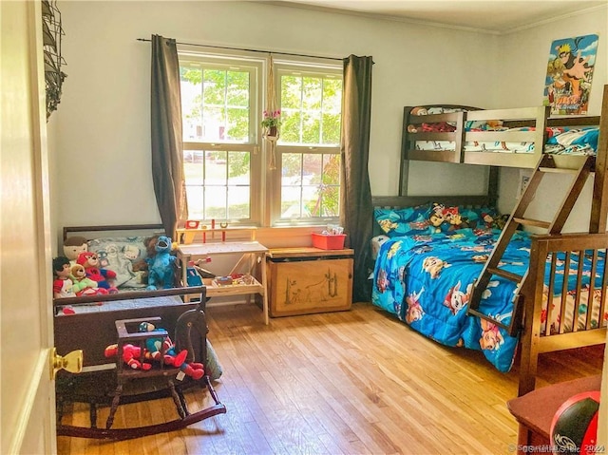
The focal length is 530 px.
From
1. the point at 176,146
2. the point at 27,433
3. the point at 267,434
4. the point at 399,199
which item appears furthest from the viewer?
the point at 399,199

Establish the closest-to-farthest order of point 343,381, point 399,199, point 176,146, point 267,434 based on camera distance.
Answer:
point 267,434 < point 343,381 < point 176,146 < point 399,199

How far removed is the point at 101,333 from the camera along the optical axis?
2498mm

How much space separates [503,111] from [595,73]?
41.4 inches

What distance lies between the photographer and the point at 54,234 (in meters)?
3.49

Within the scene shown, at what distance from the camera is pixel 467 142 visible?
3932 millimetres

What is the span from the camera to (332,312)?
4.19m

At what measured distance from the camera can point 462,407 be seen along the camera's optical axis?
106 inches

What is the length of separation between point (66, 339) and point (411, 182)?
10.6ft

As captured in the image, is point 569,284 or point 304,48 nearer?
point 569,284

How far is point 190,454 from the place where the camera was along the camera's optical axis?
7.37ft

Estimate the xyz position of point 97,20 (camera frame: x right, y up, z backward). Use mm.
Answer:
(-1403, 1406, -3607)

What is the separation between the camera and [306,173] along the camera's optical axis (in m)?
4.41

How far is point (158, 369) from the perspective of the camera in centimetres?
246

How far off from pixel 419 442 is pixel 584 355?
1631 mm

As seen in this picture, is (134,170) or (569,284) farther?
(134,170)

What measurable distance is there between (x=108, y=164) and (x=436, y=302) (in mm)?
2463

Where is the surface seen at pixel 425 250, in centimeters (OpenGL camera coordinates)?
(89, -17, -389)

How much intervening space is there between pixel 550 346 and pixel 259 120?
259cm

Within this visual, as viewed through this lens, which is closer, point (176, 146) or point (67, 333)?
point (67, 333)

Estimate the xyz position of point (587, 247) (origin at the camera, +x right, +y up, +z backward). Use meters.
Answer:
(1.49, -0.10, -2.79)

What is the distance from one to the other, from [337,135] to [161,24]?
1.62 meters

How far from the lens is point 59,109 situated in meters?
3.58
